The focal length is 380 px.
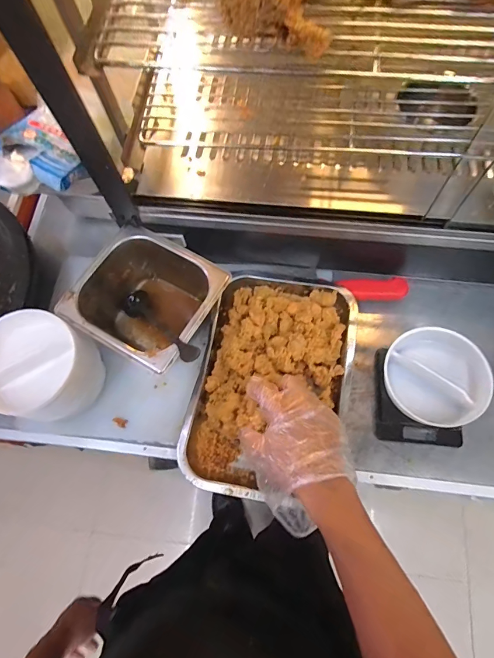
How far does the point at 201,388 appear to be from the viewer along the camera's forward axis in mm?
499

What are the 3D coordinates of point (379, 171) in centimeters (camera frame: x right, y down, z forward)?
(18.5, -21.9, 52.3)

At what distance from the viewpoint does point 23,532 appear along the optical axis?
6.293 ft

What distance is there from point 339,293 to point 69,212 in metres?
0.473

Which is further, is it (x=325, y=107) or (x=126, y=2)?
(x=325, y=107)

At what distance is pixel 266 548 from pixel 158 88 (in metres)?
0.643

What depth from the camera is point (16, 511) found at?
75.39 inches

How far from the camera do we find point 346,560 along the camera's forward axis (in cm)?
33.0

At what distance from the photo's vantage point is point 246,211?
20.75 inches

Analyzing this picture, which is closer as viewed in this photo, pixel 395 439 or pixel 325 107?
pixel 395 439

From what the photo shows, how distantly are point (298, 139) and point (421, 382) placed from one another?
0.379 metres

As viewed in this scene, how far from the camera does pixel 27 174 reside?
0.502m

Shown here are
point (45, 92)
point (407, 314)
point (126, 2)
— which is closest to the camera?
point (45, 92)

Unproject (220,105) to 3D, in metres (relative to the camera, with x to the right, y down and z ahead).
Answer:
(-0.041, -0.342, 0.577)

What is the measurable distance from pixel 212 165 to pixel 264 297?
0.200 meters

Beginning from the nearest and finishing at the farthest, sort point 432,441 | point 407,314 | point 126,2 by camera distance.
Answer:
point 126,2, point 432,441, point 407,314

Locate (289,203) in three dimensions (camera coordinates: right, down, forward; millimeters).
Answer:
(59, -175, 522)

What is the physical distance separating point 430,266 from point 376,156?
0.184 metres

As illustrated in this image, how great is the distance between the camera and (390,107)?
0.560 m

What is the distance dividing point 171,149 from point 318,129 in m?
0.212

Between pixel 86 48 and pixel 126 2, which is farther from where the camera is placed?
pixel 126 2

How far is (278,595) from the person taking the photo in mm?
401

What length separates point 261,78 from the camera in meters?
0.586
